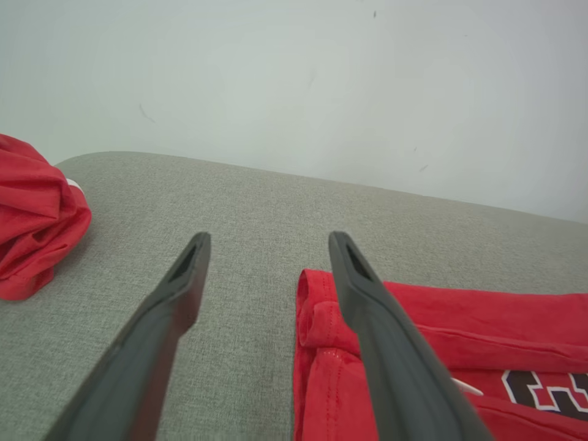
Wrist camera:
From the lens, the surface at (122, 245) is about 23.7 centimeters away.
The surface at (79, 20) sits 44.9 centimeters from the camera.
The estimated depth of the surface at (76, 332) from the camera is 17.3 centimeters.
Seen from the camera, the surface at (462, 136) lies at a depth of 58.6 centimeters.
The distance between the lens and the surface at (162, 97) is 51.8 centimeters.
